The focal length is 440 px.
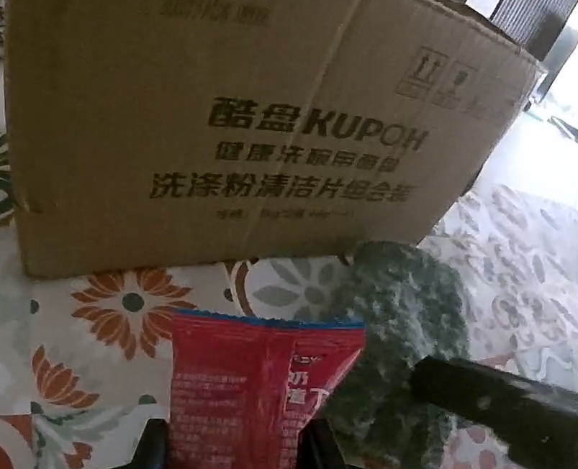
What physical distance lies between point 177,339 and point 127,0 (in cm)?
9.8

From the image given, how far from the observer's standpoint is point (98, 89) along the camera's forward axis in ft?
0.402

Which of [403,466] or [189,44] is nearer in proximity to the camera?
[189,44]

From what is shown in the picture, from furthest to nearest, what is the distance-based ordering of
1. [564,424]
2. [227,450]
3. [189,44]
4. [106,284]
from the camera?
[106,284] → [189,44] → [227,450] → [564,424]

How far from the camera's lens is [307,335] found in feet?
0.394

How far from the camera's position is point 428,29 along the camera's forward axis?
0.147m

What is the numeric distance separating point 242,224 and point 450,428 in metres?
0.130

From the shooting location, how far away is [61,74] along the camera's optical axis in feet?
0.372

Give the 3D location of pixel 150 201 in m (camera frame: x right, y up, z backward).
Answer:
(-0.054, 0.014, -0.168)

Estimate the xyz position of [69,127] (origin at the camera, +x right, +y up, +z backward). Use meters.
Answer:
(-0.069, 0.037, -0.128)

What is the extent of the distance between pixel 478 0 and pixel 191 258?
3.066 m

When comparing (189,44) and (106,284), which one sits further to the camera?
(106,284)

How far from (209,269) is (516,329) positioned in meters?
0.219

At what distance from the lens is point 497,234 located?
36.6cm

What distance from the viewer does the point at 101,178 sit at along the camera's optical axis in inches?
5.89

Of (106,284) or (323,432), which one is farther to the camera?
(106,284)

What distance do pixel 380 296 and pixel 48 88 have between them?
6.49 inches

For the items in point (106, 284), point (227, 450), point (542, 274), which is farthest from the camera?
point (542, 274)

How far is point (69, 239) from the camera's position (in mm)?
165

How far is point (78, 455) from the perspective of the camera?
0.431 feet

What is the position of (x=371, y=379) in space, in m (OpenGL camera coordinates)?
(0.035, -0.058, -0.173)

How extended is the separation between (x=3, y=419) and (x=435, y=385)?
0.155m

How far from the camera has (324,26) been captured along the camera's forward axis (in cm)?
13.5
